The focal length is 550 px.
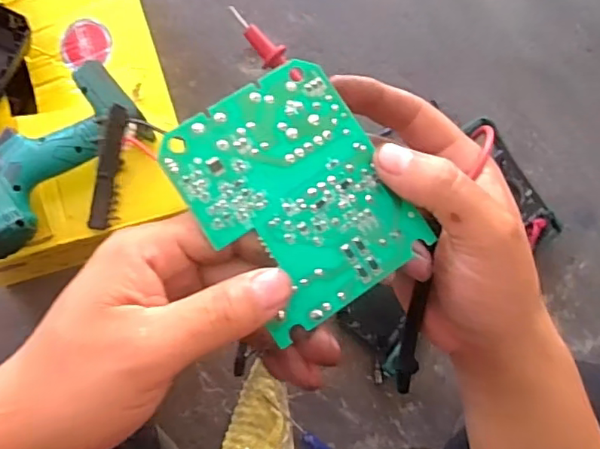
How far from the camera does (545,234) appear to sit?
0.76 meters

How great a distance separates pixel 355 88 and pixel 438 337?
133 mm

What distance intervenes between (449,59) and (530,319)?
25.67 inches

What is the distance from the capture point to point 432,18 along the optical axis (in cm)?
81.5

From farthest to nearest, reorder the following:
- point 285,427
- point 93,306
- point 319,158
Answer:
point 285,427 > point 319,158 > point 93,306

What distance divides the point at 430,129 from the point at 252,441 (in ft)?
1.88

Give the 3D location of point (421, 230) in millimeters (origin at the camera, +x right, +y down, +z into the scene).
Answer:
(53, 3, 239)

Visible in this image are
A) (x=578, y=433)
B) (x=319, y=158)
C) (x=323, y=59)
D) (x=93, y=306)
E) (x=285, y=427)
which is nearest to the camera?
(x=93, y=306)

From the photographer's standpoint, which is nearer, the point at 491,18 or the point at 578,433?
the point at 578,433

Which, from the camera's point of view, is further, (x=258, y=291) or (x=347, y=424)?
(x=347, y=424)

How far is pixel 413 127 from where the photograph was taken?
272mm

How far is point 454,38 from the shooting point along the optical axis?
0.82m

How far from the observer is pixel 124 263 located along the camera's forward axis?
212mm

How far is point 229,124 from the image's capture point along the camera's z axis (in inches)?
9.23

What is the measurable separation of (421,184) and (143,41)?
0.44m

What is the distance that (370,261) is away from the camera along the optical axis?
0.23m

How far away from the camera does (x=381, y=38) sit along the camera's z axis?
0.79m

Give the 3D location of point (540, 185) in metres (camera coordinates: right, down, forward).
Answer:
(0.361, -0.058, 0.825)

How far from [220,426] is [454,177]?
60.7 cm

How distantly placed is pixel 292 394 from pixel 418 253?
20.94 inches

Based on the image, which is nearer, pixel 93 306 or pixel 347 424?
pixel 93 306

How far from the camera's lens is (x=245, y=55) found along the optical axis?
790 mm

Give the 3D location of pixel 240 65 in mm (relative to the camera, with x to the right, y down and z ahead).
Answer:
(-84, -227, 781)
